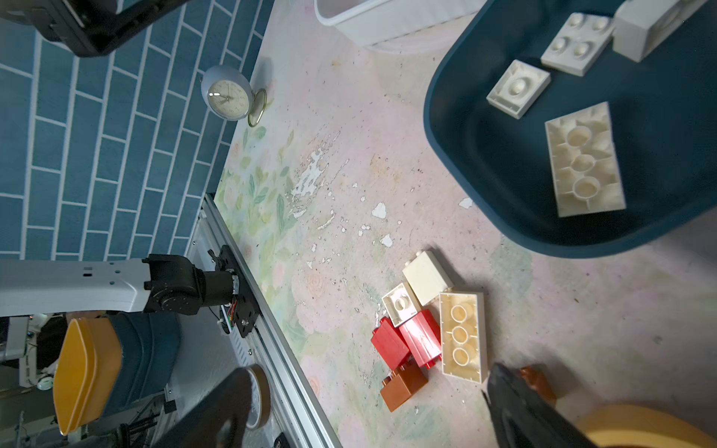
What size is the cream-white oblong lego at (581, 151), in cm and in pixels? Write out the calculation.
True span ≈ 6.4 cm
Opposite edges: (575, 112), (592, 212)
Apparent span = √((592 - 575)² + (212 - 112)²) = 101 px
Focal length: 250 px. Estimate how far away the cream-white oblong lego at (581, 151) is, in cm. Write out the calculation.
Distance = focal length × true span / apparent span = 250 × 6.4 / 101 = 15.8 cm
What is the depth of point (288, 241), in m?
0.415
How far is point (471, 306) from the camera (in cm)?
21.0
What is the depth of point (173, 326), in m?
0.707
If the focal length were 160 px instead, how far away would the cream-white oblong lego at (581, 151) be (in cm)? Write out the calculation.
Distance = focal length × true span / apparent span = 160 × 6.4 / 101 = 10.1 cm
